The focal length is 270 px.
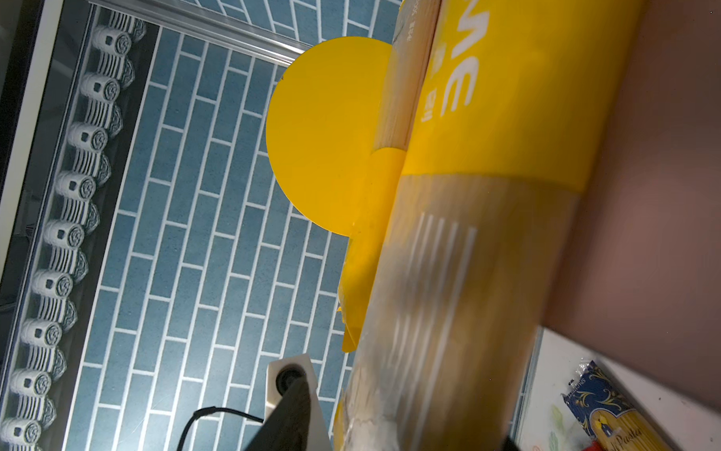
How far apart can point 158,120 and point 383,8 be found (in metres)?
0.415

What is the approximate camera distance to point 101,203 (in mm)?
478

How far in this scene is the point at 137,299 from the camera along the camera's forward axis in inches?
18.90

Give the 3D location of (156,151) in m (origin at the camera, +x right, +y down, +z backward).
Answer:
(-0.354, -0.119, -0.491)

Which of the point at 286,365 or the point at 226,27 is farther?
the point at 226,27

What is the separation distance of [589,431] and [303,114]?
56.7 cm

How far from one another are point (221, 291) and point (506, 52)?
0.543 meters

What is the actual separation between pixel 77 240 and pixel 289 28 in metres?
0.486

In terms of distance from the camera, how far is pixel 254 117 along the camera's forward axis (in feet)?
1.687

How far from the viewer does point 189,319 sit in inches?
19.26

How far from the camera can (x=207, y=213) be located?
498 millimetres

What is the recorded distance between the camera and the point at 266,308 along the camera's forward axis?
19.95 inches

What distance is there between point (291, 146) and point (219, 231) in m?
0.294

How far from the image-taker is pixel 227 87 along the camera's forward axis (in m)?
0.510

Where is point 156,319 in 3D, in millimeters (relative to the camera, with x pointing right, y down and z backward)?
(-356, 156, -483)

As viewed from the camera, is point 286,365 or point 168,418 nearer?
point 286,365

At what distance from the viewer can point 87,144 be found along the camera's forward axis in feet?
1.572

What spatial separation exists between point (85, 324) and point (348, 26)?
632 mm

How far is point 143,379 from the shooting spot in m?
0.479

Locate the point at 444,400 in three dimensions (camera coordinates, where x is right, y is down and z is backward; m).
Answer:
(0.019, 0.036, -0.057)
